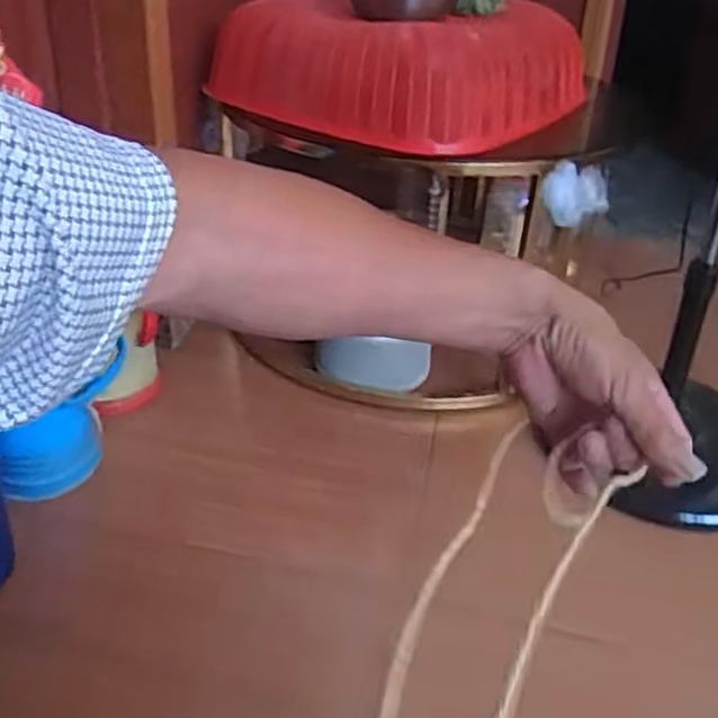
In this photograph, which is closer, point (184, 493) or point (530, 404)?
point (530, 404)

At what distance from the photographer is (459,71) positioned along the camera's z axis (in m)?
1.050

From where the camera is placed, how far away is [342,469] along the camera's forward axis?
118.1 centimetres

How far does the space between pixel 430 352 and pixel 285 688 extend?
2.017 feet

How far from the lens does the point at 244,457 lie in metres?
1.194

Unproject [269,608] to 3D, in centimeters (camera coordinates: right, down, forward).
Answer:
(-10.9, 28.9, 95.8)

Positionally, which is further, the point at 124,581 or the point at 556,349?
the point at 124,581

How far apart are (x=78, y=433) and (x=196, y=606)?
0.300m

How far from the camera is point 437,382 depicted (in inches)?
53.55

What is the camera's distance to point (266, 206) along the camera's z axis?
0.382 metres

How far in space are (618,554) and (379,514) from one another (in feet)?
1.054

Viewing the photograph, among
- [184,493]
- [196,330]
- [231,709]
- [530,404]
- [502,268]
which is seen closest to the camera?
[502,268]

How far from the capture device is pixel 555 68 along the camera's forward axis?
1303 mm

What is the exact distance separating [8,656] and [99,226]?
2.619ft

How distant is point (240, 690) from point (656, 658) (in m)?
0.491

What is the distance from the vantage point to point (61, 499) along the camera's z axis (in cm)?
110.3

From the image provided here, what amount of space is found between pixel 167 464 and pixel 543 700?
1.956ft

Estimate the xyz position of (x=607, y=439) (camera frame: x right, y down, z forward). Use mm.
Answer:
(155, 47, 488)

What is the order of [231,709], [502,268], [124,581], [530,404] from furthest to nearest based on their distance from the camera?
[124,581] > [231,709] > [530,404] > [502,268]

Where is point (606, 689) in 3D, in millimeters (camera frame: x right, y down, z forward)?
(281, 366, 942)

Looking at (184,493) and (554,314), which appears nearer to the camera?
(554,314)

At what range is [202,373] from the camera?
53.40 inches

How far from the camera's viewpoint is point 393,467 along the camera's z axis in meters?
1.190
